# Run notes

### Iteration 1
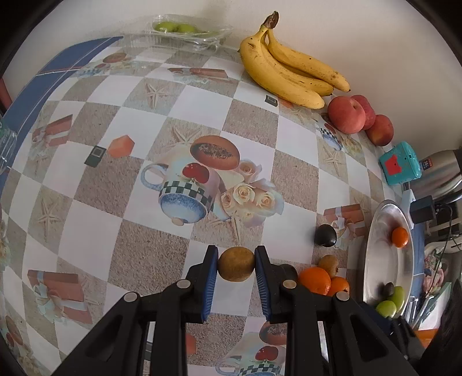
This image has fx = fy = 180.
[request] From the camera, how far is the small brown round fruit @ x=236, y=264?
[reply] ~110mm
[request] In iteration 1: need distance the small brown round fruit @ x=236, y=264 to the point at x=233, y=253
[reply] ~8mm
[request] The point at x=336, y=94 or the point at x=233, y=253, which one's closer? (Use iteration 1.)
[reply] the point at x=233, y=253

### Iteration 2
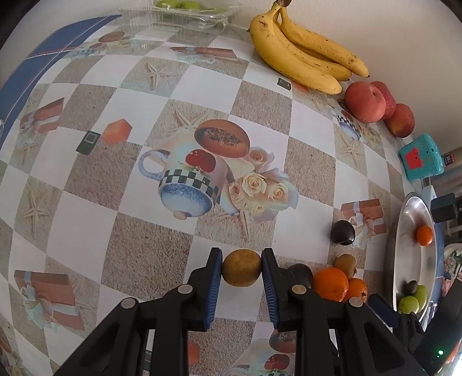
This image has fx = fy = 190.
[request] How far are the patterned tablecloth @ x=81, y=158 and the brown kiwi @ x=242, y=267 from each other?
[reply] ~170mm

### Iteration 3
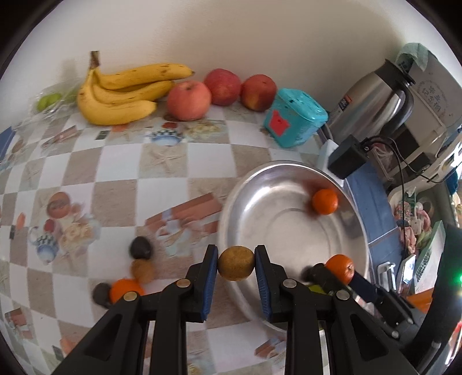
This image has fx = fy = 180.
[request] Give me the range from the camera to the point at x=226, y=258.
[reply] ~111mm
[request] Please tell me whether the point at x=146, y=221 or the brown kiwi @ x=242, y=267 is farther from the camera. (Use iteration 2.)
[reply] the point at x=146, y=221

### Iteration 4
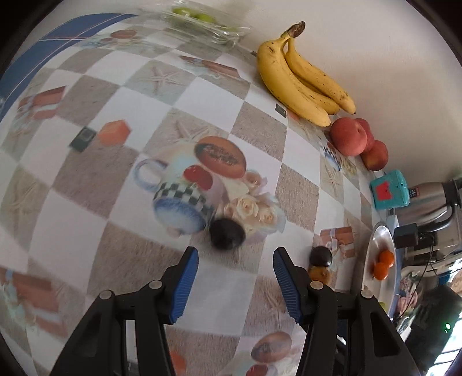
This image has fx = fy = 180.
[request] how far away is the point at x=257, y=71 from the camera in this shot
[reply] ~241mm
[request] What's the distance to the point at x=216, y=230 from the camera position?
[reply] ~137mm
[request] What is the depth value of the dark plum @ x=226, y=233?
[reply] ~134mm
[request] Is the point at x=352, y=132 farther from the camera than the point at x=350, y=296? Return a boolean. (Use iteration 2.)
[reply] true
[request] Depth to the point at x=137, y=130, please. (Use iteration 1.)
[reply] ~163mm
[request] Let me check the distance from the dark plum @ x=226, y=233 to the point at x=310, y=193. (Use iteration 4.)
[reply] ~126mm
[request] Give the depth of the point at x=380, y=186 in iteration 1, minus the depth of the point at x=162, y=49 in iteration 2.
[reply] 65mm
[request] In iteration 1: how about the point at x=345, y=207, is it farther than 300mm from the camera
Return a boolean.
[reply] false
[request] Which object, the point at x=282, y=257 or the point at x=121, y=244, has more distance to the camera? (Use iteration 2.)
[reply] the point at x=282, y=257
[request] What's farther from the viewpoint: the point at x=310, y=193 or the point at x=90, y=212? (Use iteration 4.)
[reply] the point at x=310, y=193
